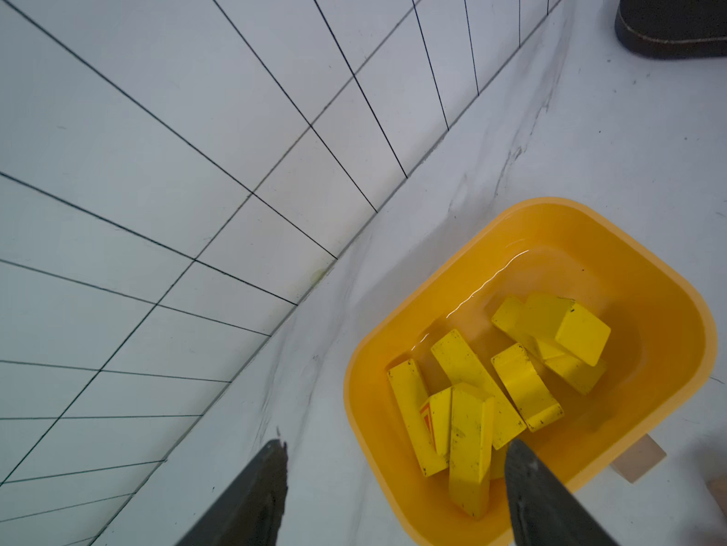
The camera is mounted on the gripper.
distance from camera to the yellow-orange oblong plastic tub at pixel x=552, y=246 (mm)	290
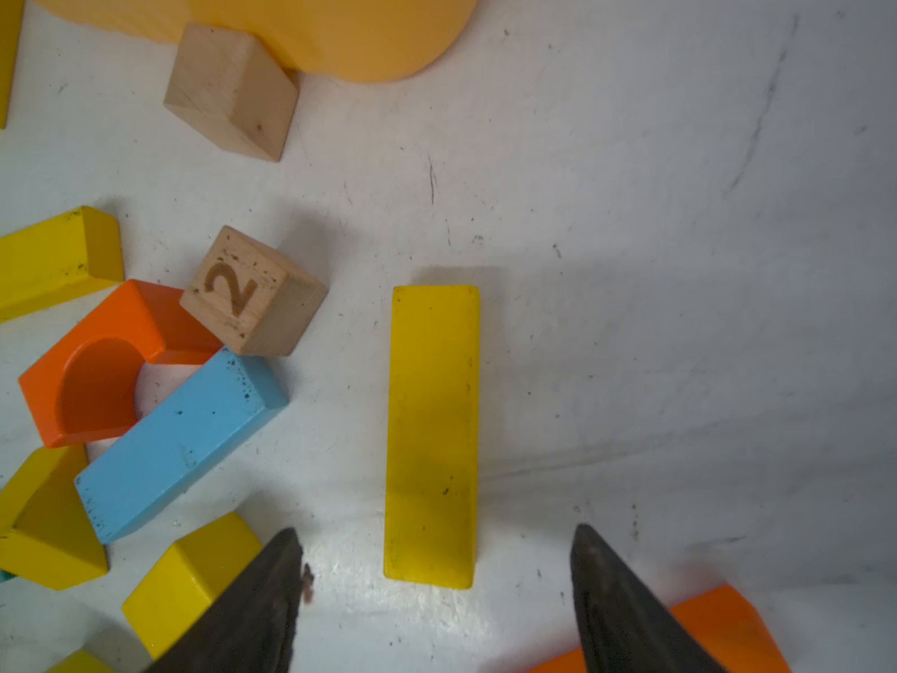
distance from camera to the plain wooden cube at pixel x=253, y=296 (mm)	124
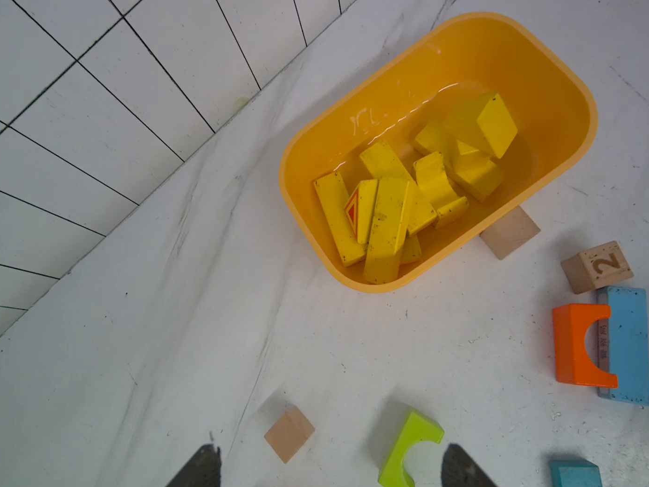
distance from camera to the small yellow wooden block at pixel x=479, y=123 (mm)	249
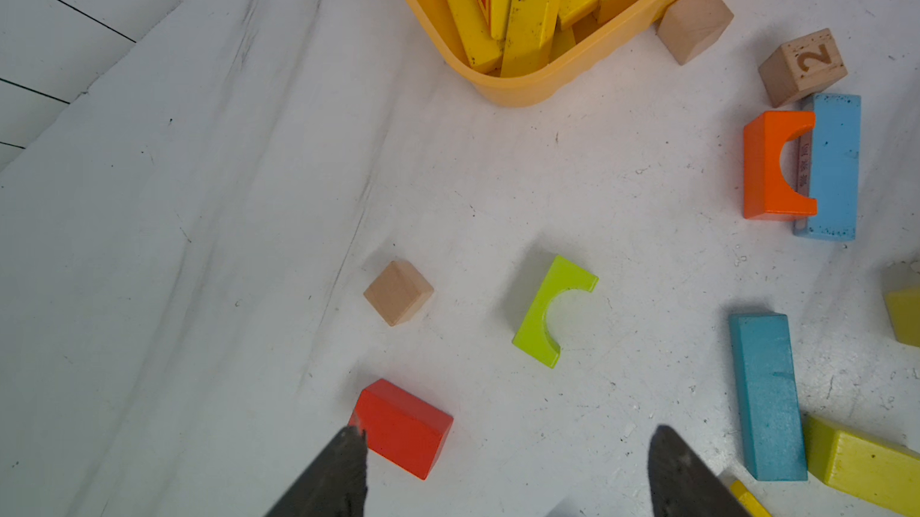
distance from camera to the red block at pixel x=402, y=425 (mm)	252
